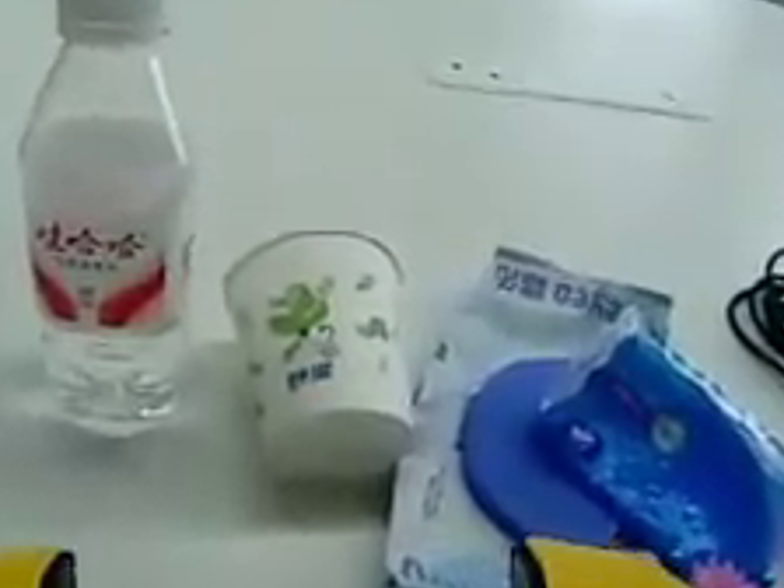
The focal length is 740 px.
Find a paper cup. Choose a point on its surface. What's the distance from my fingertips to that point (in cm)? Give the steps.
Where the fingertips would meet: pixel (280, 517), depth ≈ 12.4 cm
Paper cup: pixel (309, 292), depth ≈ 26.5 cm
Ahead = object depth - fingertip depth = 26.5 - 12.4 = 14.1 cm
Right of the fingertips ≈ 0.8 cm
Down from the fingertips ≈ -2.9 cm
Straight-line distance = √(ahead² + right² + down²) = √(14.1² + 0.8² + (-2.9)²) = 14.4 cm
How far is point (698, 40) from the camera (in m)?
0.847
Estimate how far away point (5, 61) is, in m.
0.511
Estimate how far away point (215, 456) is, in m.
0.271
